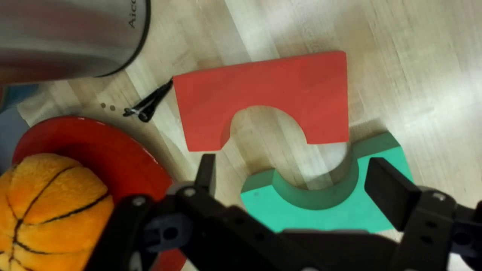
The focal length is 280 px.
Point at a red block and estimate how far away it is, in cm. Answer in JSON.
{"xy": [263, 86], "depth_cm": 23.7}
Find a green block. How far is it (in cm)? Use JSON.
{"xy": [320, 216], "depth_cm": 26.3}
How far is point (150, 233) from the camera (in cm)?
10.6
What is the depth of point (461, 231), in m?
0.111
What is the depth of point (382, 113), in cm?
25.5
